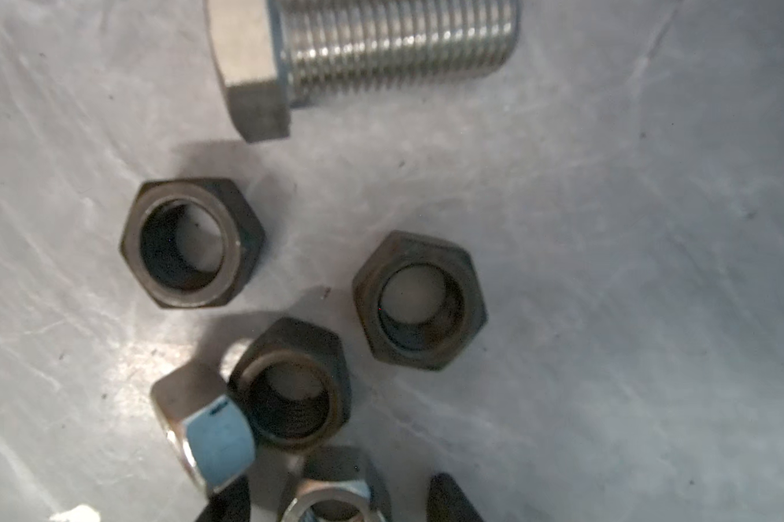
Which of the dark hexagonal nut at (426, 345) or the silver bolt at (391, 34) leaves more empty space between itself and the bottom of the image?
The silver bolt
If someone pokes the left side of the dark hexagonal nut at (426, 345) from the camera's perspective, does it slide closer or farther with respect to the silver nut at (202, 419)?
Farther
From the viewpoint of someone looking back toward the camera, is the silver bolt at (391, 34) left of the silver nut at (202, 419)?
Yes
